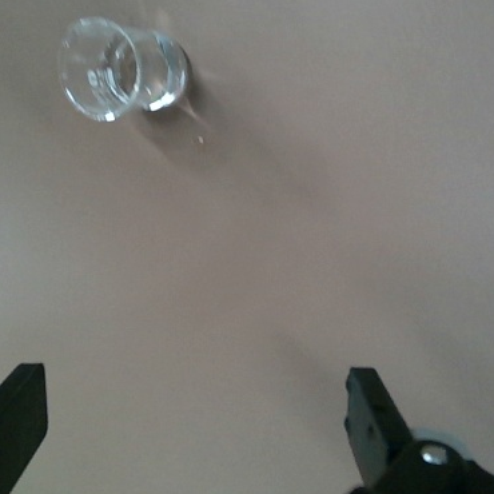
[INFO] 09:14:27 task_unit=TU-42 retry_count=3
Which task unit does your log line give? The log line gives task unit TU-42.
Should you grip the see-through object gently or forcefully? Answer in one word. Gently
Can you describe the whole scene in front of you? A small, clear glass lies on its side on a plain, pale surface, casting a soft shadow. Two black gripper fingers come into view at the bottom left and bottom right. The rest of the surface is mostly bare.
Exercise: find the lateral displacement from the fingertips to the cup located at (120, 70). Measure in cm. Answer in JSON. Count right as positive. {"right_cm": -5.6}
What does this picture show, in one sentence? It shows a small transparent glass tipped over on a plain beige surface, with my dark gripper fingers at the lower edges of the view.
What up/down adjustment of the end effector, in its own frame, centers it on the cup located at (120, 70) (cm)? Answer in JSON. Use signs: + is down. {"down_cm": -11.3}
